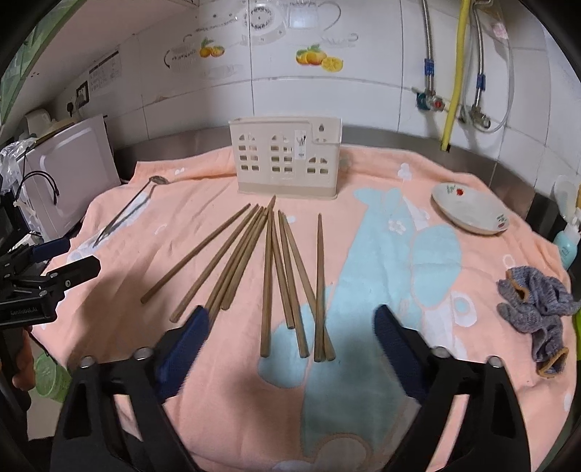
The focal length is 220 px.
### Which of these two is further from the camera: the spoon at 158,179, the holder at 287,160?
The spoon.

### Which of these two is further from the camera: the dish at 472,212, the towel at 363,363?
The dish.

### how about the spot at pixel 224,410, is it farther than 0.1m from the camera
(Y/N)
Y.

